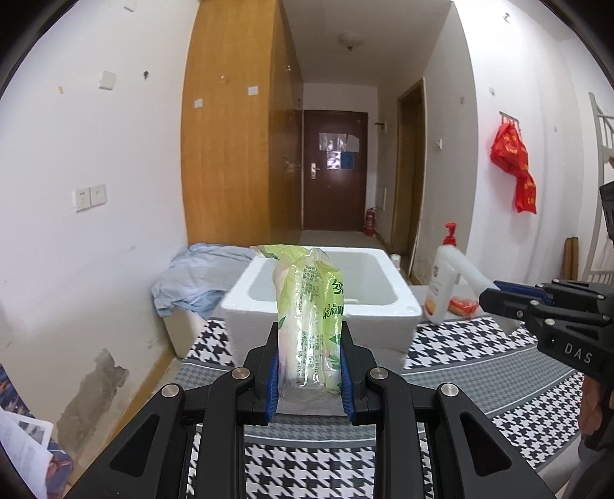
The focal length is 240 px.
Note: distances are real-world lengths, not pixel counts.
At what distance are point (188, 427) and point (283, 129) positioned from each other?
200.8cm

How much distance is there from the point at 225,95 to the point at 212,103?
95 mm

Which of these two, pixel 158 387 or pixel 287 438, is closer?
pixel 287 438

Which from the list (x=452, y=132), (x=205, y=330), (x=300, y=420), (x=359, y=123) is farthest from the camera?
(x=359, y=123)

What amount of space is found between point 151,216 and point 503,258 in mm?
2277

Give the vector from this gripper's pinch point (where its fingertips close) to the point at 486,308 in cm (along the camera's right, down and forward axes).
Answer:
(13.4, -0.3, 0.9)

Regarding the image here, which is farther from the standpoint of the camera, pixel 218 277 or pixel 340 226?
pixel 340 226

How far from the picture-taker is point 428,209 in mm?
1850

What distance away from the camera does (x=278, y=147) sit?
1523 mm

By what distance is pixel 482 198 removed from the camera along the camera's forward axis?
1.147 meters

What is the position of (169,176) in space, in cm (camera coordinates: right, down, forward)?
(-83.1, -54.1, 115.8)

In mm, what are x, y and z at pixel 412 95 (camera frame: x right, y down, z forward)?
(1084, -1789, 1811)

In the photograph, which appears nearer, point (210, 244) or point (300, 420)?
point (300, 420)

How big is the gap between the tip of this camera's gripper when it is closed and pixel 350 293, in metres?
0.228

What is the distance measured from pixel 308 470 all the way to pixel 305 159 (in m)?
3.860

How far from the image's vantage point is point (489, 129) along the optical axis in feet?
3.149

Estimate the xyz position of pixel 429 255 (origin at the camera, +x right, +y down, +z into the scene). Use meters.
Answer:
(1.038, -0.104, 1.847)

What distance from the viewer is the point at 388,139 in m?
2.742

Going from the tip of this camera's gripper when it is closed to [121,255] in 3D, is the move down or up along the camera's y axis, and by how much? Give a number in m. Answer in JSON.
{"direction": "up", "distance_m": 0.087}

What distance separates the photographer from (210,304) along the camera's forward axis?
3.421ft

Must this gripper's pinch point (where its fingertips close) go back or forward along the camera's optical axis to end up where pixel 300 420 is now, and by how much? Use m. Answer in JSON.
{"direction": "forward", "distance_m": 0.118}

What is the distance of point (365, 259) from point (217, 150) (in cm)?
130.2

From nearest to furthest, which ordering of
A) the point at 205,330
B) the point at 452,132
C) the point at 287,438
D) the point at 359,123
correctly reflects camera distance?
the point at 287,438 → the point at 205,330 → the point at 452,132 → the point at 359,123

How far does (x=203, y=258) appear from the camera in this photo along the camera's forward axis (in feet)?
4.388

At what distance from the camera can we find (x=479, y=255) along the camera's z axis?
1293 mm

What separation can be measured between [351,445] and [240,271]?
1.095 meters

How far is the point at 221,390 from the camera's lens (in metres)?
0.069
